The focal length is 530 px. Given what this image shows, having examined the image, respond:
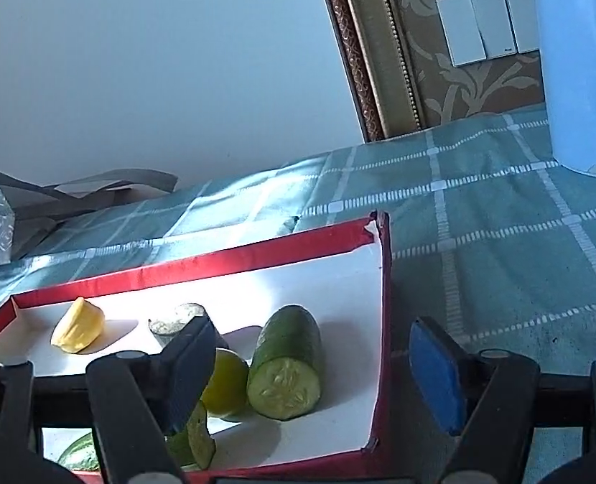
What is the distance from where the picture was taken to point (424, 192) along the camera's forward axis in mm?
444

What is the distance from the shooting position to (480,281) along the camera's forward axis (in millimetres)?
303

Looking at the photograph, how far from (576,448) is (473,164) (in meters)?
0.34

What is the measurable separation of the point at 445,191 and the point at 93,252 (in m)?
0.36

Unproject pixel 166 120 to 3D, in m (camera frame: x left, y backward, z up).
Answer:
(0.205, -0.801, 0.186)

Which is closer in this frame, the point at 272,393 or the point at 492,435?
the point at 492,435

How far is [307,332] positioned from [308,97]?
0.54 metres

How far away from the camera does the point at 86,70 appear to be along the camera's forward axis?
0.79m

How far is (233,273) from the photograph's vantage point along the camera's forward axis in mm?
369

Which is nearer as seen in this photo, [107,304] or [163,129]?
[107,304]

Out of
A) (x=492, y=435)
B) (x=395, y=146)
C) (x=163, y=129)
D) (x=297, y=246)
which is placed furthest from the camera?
(x=163, y=129)

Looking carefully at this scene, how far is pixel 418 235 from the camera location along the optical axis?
0.38 m

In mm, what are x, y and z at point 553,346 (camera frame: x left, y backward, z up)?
(-120, -231, -51)

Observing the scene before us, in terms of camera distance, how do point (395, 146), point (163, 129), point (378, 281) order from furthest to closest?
1. point (163, 129)
2. point (395, 146)
3. point (378, 281)

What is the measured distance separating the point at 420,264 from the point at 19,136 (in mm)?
813

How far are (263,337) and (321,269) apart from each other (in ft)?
0.30

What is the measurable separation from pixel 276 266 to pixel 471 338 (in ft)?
0.48

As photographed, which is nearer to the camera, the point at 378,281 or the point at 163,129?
the point at 378,281

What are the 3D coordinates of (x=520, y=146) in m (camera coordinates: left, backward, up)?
(-0.208, -0.467, 0.087)

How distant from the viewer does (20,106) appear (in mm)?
845

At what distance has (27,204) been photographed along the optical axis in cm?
62.4

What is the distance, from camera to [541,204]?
0.36 metres

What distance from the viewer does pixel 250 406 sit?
26.0cm
